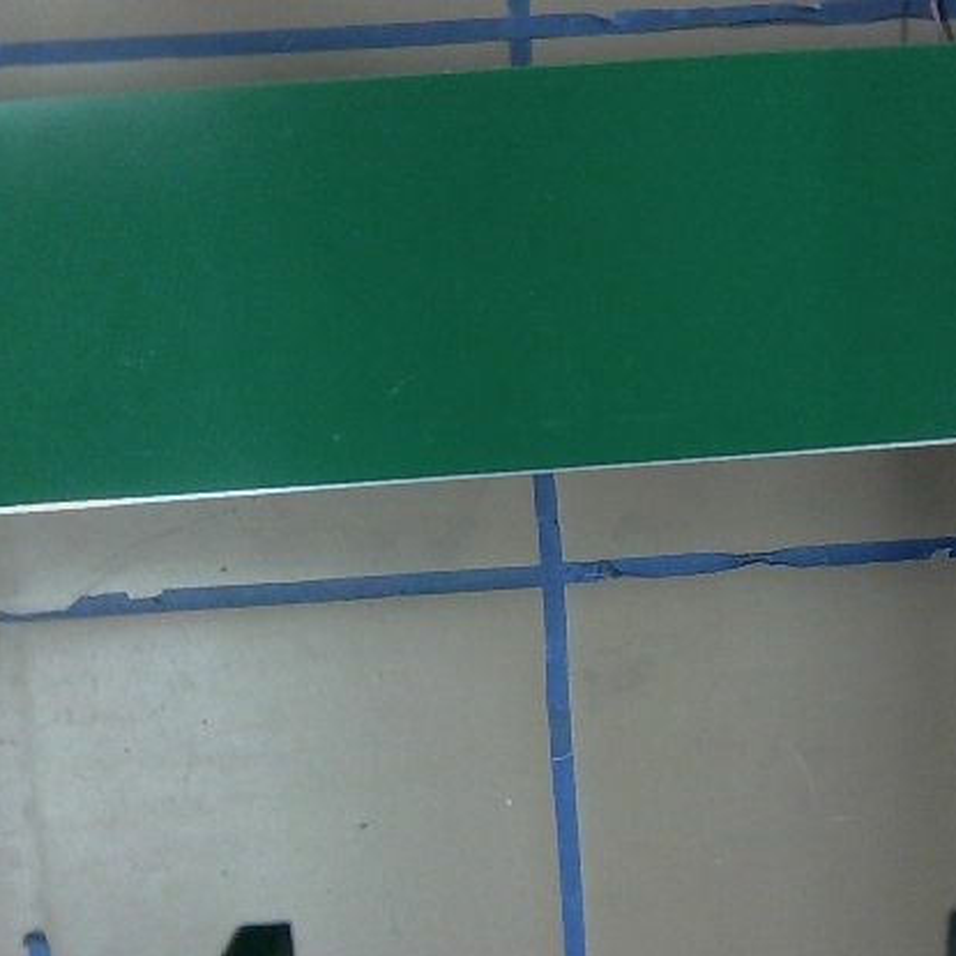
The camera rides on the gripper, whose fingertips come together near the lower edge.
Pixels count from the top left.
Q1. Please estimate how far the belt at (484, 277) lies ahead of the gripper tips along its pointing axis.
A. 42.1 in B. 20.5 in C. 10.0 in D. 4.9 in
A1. C

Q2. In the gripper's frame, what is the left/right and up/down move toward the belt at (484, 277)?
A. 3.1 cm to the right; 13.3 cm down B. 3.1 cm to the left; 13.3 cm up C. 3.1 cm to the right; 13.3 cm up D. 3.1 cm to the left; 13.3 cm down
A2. B

